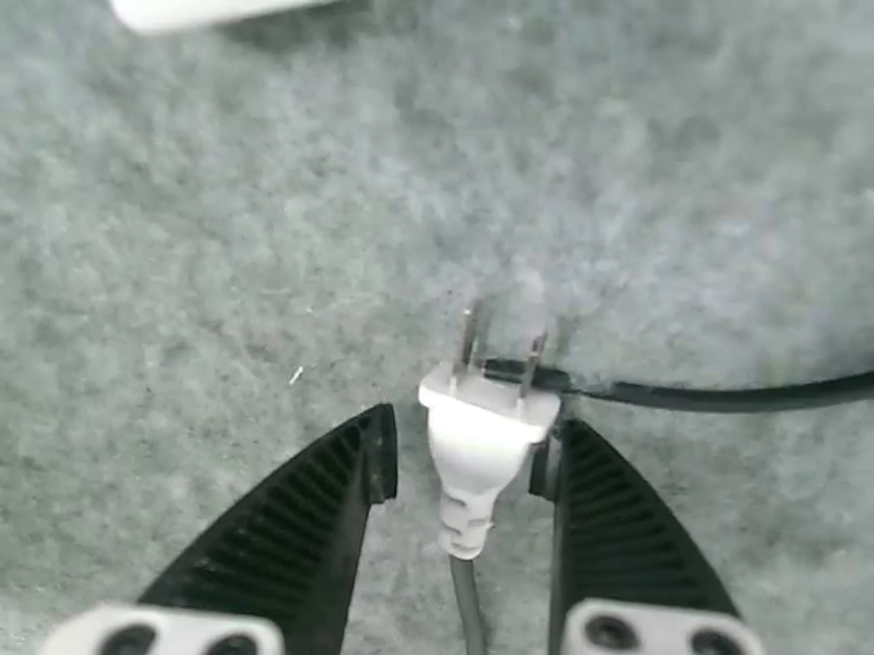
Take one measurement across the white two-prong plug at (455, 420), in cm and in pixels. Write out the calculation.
Actual span ≈ 2.2 cm
Edges: (419, 399), (524, 459)
Span in the image = √((524 − 419)² + (459 − 399)²) = 121 px
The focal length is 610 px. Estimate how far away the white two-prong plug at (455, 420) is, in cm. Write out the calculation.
Distance = focal length × actual span / span in the image = 610 × 2.2 / 121 = 11.1 cm
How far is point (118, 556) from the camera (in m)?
0.15
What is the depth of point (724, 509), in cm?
12.8
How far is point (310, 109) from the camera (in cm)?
10.1
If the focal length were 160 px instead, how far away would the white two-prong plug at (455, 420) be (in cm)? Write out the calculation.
Distance = focal length × actual span / span in the image = 160 × 2.2 / 121 = 2.9 cm
